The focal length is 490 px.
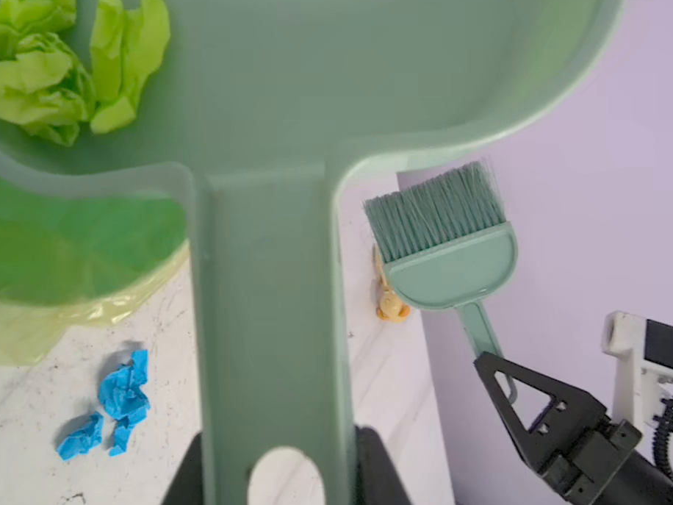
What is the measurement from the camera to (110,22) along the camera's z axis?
11.9cm

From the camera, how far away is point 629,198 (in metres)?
0.698

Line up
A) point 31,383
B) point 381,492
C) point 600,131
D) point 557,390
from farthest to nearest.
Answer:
point 600,131 → point 557,390 → point 31,383 → point 381,492

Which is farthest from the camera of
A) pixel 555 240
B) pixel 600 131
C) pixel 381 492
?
pixel 555 240

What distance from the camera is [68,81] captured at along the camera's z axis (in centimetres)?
11.7

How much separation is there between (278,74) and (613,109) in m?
0.695

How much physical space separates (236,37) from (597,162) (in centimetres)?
70.0

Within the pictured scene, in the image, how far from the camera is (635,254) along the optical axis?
0.706m

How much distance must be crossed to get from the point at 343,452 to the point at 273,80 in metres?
0.086

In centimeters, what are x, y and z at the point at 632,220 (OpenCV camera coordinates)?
(38.7, -4.6, 70.0)

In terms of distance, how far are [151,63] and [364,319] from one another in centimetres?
57.1

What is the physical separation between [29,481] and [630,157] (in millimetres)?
736

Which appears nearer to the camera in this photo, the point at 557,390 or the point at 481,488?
the point at 557,390

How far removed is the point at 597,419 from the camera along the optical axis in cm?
40.3

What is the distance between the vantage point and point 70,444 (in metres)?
0.352

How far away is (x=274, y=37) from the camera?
12.6cm

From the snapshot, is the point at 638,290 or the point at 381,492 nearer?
the point at 381,492

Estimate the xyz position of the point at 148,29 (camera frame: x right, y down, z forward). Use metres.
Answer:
(-0.050, -0.055, 0.121)

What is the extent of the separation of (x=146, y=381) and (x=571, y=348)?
60.5 cm

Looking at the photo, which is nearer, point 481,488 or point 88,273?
point 88,273

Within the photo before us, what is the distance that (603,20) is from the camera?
0.092 metres

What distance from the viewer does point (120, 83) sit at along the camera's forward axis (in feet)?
0.393

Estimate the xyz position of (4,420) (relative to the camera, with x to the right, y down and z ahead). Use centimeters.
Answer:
(-21.8, 10.1, 32.2)
